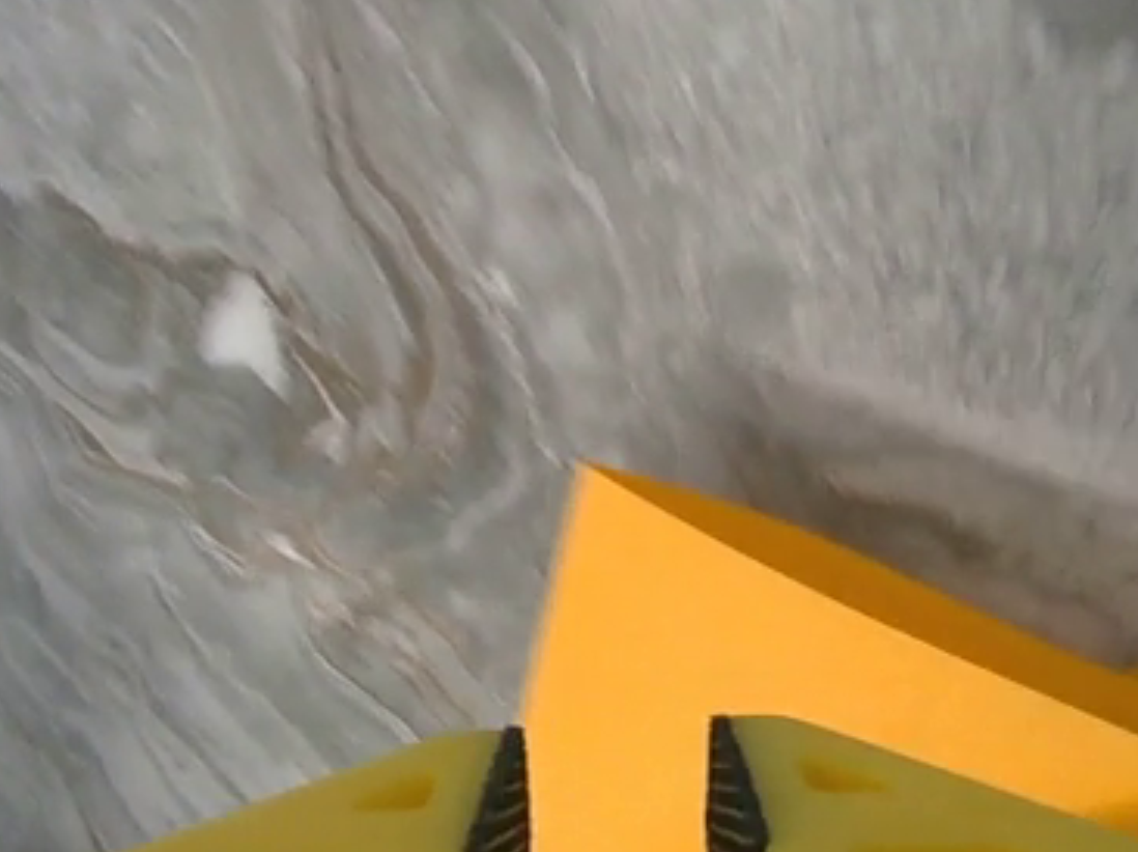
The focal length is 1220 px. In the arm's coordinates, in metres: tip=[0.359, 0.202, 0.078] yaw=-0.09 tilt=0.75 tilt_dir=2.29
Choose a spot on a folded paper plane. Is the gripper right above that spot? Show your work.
Folded paper plane: pixel (850, 632)
Spot straight below the gripper: (827, 672)
Offset right in the image ≈ 0.003 m
Offset up in the image ≈ 0.004 m
Image right, in the arm's axes = (cos(yaw), sin(yaw)) = (cos(-0.09), sin(-0.09)) = (0.996, -0.090)
Image up, in the arm's axes = (-sin(yaw), cos(yaw)) = (0.090, 0.996)
Move = offset right × image right + offset up × image up = 0.003 × (0.996, -0.090) + 0.004 × (0.090, 0.996) = (0.003, 0.004) m
New position = tip + move = (0.359, 0.202) + (0.003, 0.004) = (0.362, 0.206) m
Distance to move = √(0.003² + 0.004²) = 0.005 m
Lined up (within 0.02 m)? 0.005 < 0.02, so yes
